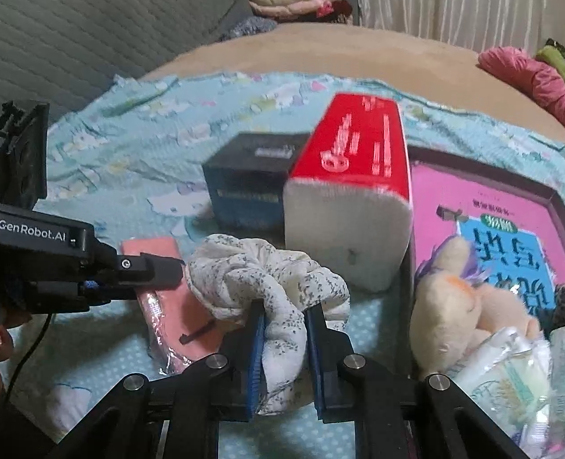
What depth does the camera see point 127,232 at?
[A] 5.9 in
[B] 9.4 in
[B] 9.4 in
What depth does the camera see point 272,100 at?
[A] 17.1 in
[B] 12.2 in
[A] 17.1 in
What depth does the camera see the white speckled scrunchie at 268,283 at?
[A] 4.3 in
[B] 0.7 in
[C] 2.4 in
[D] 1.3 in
[A] 4.3 in
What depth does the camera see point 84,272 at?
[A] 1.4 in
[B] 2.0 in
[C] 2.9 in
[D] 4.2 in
[D] 4.2 in
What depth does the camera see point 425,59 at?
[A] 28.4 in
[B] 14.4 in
[A] 28.4 in
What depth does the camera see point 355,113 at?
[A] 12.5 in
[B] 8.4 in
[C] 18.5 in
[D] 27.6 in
[B] 8.4 in
